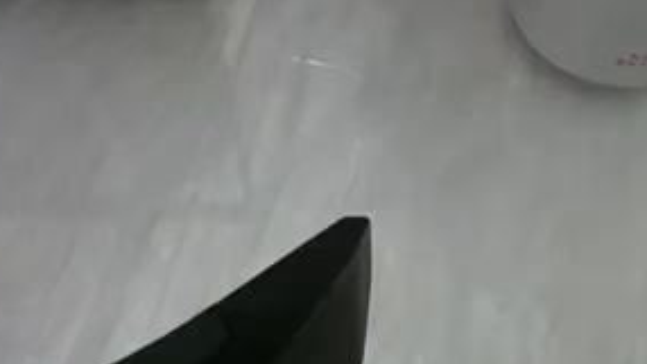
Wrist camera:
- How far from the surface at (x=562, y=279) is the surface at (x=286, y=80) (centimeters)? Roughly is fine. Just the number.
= 10
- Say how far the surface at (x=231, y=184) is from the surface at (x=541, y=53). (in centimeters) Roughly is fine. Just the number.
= 10
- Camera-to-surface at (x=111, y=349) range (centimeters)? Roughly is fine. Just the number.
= 19
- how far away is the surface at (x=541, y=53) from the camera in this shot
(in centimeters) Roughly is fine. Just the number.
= 21
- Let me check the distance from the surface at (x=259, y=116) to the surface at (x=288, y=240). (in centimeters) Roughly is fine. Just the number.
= 4
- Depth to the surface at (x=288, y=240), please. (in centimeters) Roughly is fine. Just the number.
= 20
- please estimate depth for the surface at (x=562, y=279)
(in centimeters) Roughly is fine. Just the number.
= 19
